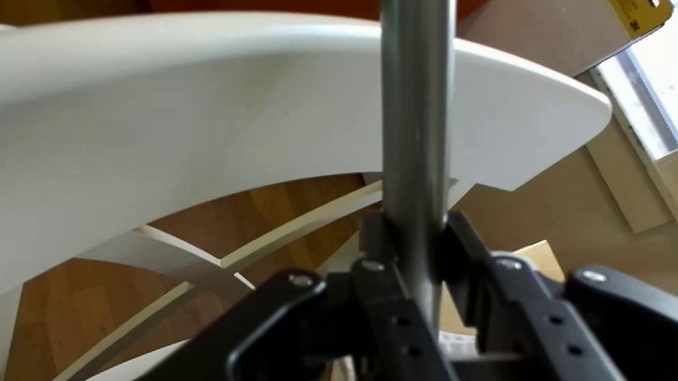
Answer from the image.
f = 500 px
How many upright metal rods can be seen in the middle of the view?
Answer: There is one metal rod.
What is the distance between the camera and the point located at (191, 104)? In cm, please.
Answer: 15.8
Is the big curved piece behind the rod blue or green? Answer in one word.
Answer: White
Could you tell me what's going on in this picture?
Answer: A black gripper is around a shiny metal rod in front of a curved white piece of what looks like furniture, with a wooden floor and some cardboard-coloured items behind.
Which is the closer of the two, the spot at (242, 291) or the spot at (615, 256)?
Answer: spot at (242, 291)
